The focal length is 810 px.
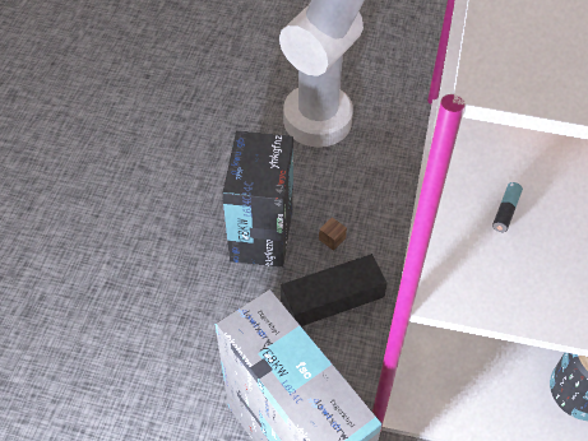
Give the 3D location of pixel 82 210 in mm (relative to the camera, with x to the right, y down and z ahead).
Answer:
(-274, -13, 1069)

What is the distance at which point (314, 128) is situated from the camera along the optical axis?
110.6 cm

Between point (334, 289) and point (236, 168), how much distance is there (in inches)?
7.22

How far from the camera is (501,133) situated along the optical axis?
0.796 metres

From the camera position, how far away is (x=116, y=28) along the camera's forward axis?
1.263 meters

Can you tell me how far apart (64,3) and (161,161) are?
365 millimetres

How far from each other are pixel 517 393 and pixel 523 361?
4.1 centimetres

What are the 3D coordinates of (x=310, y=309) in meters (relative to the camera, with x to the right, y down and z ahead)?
(0.019, 0.103, 0.947)

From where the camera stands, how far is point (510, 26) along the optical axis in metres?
0.506

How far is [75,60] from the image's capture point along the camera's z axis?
48.17 inches

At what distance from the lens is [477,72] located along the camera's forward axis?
483 millimetres

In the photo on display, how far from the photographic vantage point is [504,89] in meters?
0.475

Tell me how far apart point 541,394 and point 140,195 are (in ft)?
1.836

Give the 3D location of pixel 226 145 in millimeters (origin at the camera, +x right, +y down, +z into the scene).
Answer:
(-93, -103, 1132)

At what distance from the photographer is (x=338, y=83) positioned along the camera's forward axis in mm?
1074

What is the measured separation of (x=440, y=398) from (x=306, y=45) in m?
0.446

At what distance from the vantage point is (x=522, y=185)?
759mm
